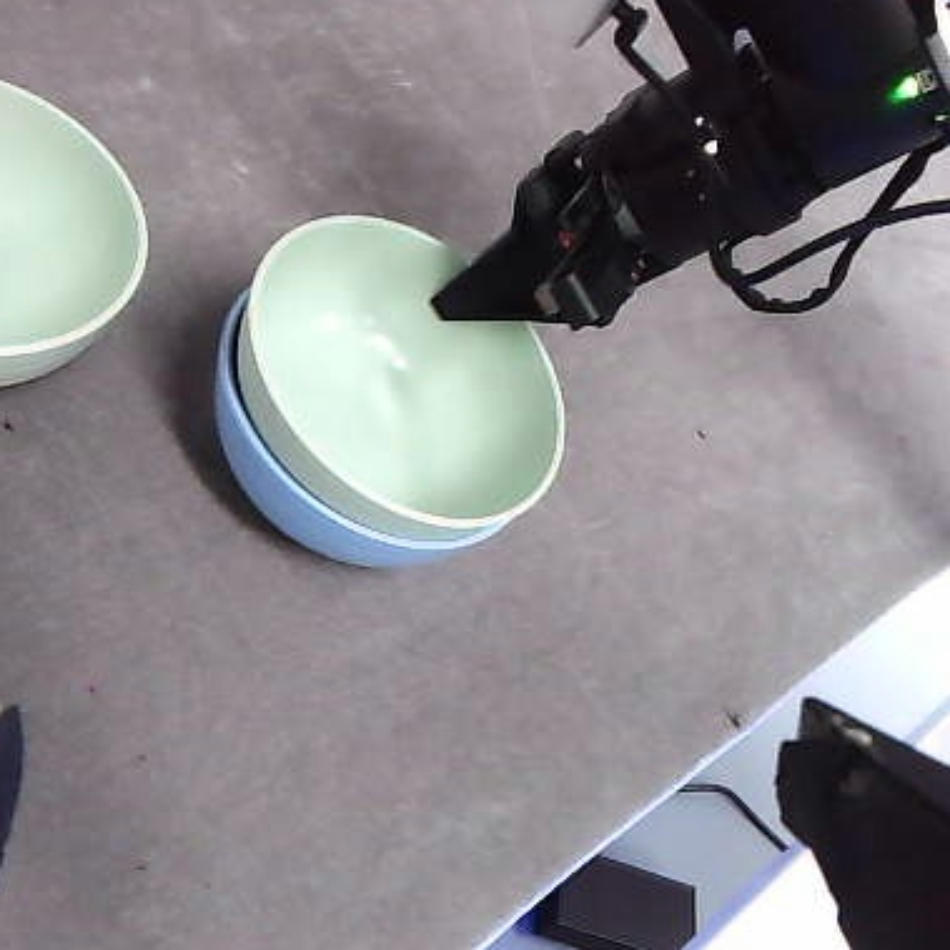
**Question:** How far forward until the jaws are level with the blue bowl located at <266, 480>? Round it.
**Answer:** 11 inches

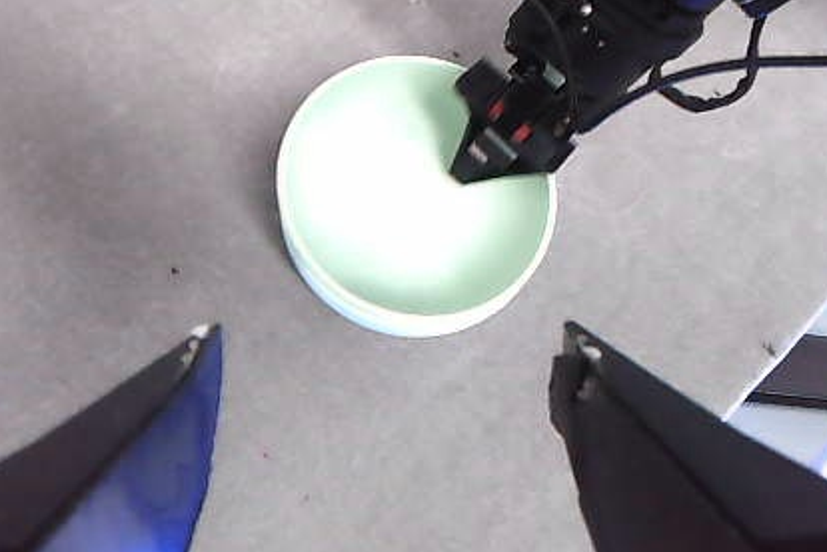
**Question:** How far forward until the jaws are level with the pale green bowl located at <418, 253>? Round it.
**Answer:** 12 inches

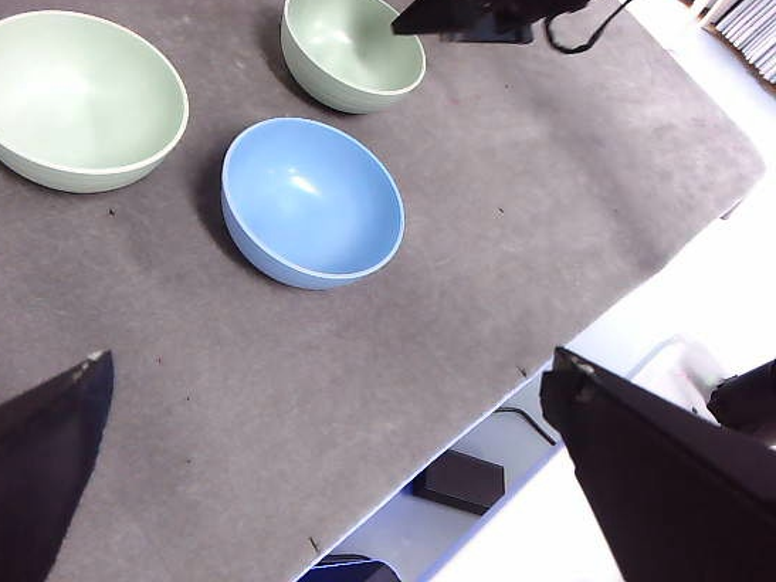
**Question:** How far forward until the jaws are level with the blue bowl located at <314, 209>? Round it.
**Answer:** 15 inches

